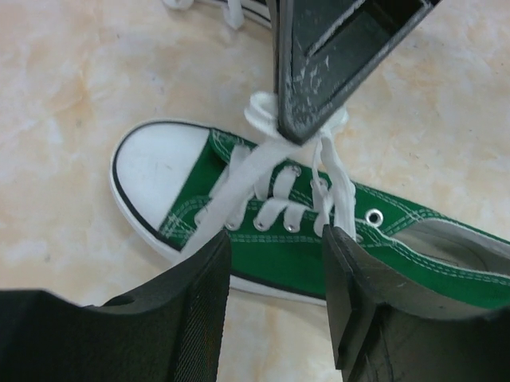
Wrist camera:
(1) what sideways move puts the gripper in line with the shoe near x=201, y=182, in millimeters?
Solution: Left 47 mm
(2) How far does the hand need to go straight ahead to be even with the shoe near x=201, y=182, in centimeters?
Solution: 5.2 cm
